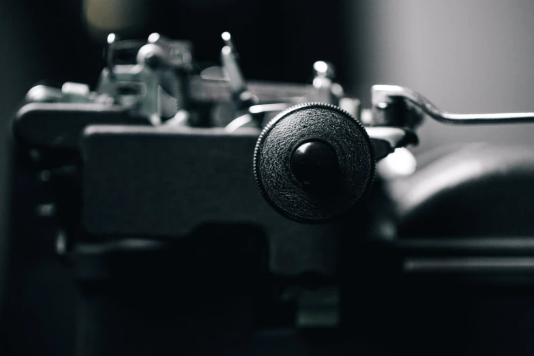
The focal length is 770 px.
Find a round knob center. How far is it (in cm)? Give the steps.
Location: (314, 165)
Edge pixels: (302, 144), (327, 187)
Apparent size = √((327 − 302)² + (187 − 144)²) = 50 px
Real size ≈ 1.6 cm
Distance = focal length × real size ÷ apparent size = 770 × 1.6 ÷ 50 = 24.6 cm
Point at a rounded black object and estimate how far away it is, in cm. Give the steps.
Location: (314, 161)
Edge pixels: (258, 182), (369, 141)
Apparent size = √((369 − 258)² + (182 − 141)²) = 118 px
Real size ≈ 3.7 cm
Distance = focal length × real size ÷ apparent size = 770 × 3.7 ÷ 118 = 24.1 cm
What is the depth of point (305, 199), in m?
0.242
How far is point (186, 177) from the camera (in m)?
0.307
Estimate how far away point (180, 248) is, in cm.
33.4
